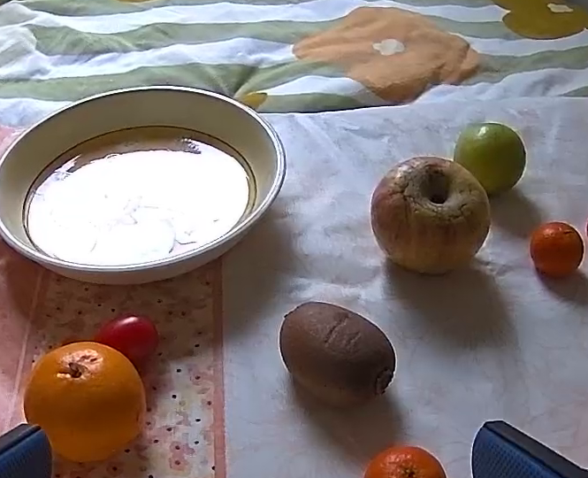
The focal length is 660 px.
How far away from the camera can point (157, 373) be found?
34.9cm

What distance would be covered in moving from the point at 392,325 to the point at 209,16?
0.83 metres

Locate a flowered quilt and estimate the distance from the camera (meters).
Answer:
[99,35], 1.019 meters

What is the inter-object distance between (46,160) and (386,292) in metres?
0.26

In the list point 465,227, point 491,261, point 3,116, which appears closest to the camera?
point 465,227

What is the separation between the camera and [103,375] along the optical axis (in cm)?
29.4

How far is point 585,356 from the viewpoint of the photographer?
36.6 cm

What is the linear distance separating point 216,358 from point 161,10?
0.89 metres

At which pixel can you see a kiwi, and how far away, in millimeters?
(338, 353), 323 millimeters

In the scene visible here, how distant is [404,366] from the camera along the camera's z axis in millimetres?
359

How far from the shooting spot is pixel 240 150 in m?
0.48

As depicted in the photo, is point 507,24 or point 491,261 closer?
point 491,261

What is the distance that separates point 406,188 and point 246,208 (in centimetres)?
11.0

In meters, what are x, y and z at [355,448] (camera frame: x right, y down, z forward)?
(0.031, 0.105, 0.320)

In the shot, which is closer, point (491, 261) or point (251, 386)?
point (251, 386)

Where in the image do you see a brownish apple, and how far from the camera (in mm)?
[431,214], 372 mm

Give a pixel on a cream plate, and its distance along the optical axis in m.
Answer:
(267, 187), 0.421 m

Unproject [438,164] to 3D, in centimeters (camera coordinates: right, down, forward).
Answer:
(8.7, -4.5, 39.0)

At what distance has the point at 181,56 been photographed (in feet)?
3.21

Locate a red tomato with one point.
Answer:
(128, 334)

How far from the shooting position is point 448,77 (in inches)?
38.19

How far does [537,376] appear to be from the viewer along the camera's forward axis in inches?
13.98
